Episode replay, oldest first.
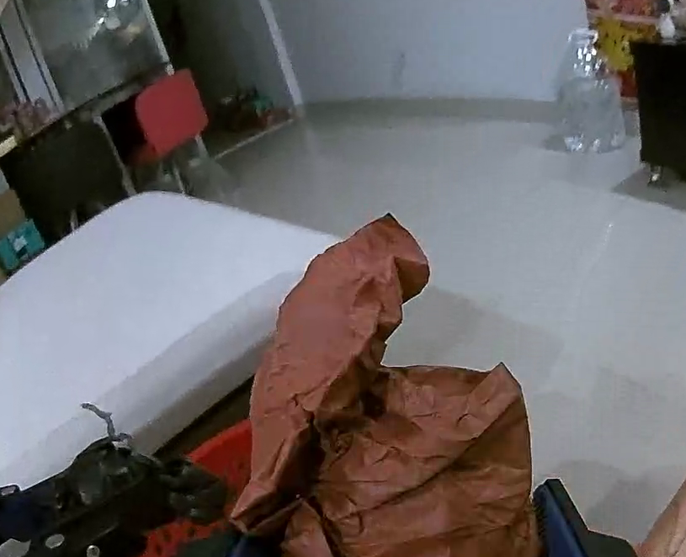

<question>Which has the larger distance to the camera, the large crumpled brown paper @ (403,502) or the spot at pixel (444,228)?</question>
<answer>spot at pixel (444,228)</answer>
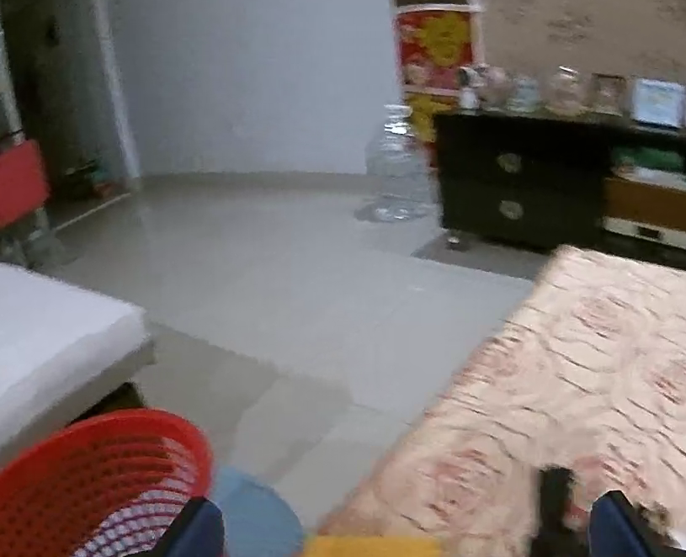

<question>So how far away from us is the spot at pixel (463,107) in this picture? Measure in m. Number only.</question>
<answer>1.50</answer>
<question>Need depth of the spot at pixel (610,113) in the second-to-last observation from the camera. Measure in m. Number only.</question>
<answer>1.56</answer>
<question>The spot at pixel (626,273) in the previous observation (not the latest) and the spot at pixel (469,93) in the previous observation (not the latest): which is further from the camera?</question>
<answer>spot at pixel (469,93) in the previous observation (not the latest)</answer>
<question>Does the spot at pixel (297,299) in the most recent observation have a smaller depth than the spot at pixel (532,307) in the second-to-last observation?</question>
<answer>No.</answer>
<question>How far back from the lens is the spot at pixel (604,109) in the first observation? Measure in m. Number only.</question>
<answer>1.56</answer>
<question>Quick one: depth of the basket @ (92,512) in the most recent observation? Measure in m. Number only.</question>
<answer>0.36</answer>
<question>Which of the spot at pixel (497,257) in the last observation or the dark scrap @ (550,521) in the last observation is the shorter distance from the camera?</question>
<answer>dark scrap @ (550,521) in the last observation</answer>
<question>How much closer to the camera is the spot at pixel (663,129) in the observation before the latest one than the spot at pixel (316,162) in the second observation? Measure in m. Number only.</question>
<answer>1.35</answer>
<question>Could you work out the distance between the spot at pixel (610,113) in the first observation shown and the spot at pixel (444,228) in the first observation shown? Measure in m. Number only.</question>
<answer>0.77</answer>
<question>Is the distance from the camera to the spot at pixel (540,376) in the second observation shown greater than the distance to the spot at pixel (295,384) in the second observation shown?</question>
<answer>No.</answer>
